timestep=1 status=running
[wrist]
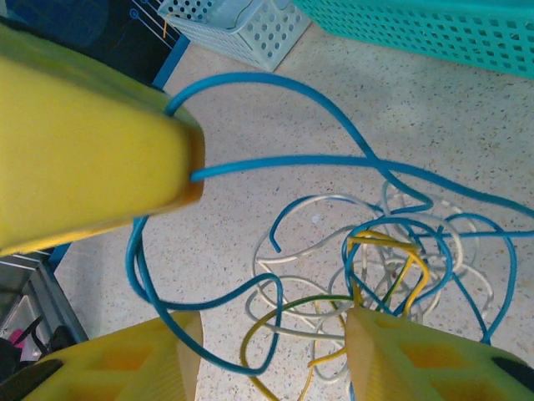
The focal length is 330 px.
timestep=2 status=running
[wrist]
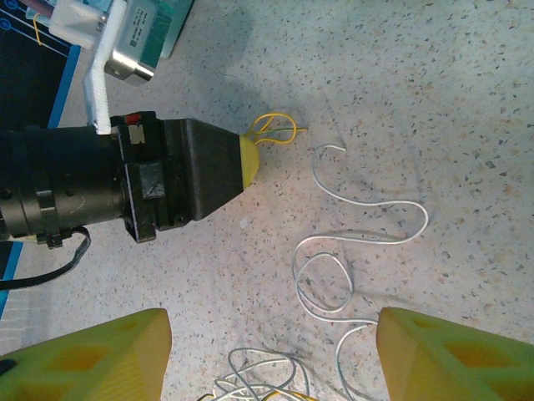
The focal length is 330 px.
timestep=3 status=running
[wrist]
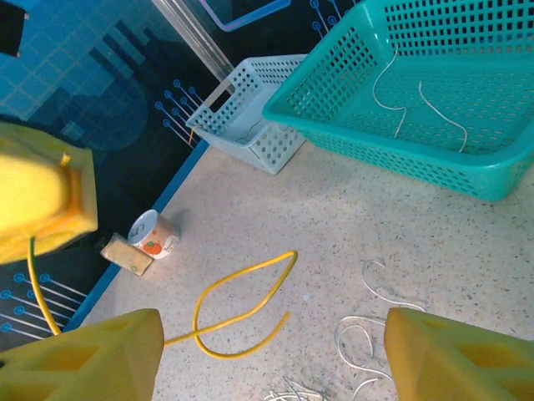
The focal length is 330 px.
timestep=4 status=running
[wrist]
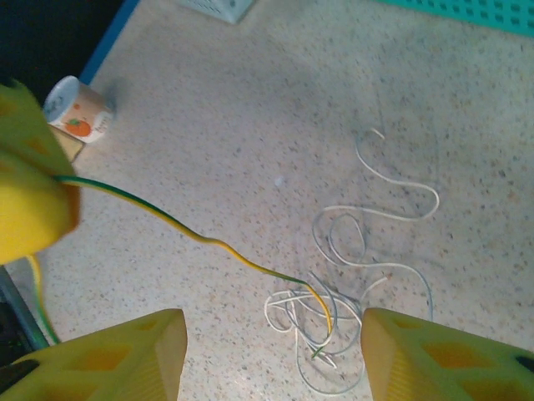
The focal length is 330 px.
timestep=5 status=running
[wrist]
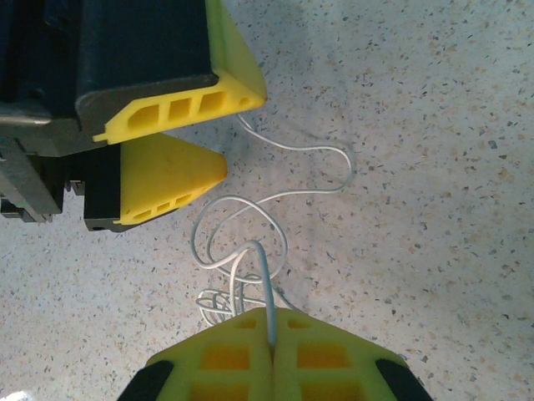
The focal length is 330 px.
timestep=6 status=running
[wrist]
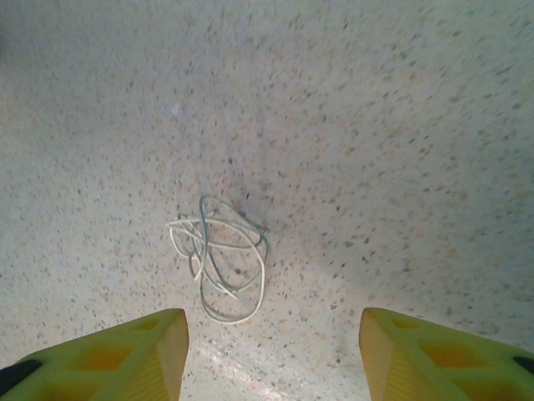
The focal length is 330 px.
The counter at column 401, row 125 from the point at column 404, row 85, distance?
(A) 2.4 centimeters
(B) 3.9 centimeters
A

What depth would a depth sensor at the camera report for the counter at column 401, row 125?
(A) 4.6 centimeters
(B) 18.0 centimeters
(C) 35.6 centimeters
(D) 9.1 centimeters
B

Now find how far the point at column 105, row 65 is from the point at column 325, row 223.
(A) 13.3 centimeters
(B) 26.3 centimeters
B

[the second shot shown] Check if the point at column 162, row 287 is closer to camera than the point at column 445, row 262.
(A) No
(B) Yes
A

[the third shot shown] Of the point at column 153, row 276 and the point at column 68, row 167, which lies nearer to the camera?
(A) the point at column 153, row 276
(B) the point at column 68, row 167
B

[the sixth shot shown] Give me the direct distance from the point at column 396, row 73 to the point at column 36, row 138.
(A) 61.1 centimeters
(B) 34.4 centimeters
B

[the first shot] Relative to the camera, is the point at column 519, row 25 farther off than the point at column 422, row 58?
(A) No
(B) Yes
A

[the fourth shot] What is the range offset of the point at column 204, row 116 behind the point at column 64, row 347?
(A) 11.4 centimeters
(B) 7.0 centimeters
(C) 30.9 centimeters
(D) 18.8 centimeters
C

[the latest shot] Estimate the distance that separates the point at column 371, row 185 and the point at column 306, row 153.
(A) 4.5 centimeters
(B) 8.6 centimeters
A

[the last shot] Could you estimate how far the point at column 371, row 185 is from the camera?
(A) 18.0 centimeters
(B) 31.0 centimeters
A

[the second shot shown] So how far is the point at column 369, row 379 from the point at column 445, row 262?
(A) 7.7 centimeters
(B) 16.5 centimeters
A

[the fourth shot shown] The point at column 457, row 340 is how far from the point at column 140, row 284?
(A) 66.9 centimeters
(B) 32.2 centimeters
B

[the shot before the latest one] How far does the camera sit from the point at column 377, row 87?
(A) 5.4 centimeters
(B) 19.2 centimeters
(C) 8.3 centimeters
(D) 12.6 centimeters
B

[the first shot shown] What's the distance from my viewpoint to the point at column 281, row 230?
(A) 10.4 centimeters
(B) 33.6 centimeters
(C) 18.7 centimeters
B

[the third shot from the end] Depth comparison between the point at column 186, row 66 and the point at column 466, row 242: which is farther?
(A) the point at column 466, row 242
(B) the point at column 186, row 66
B

